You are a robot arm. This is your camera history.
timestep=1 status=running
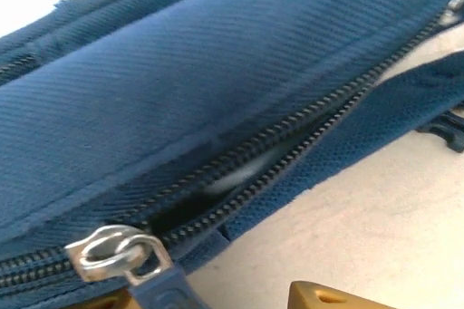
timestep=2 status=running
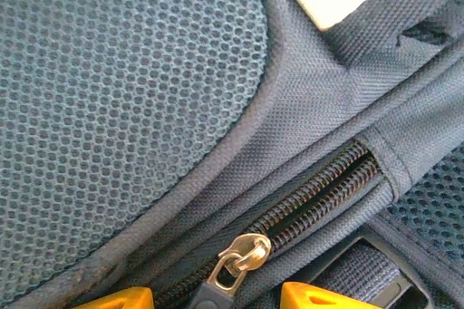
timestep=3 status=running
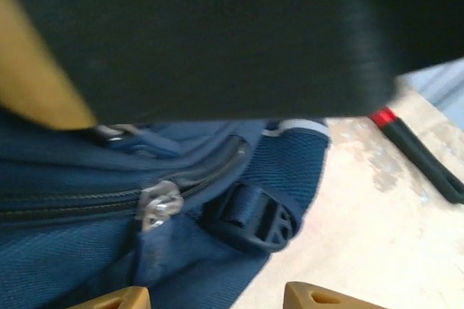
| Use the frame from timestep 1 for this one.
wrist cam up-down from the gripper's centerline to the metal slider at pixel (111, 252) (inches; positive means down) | -1.2 |
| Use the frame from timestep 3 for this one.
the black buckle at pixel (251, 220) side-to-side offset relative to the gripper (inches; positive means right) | 0.7 |
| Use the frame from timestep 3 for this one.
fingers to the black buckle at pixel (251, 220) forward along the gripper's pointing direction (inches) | 2.6 |
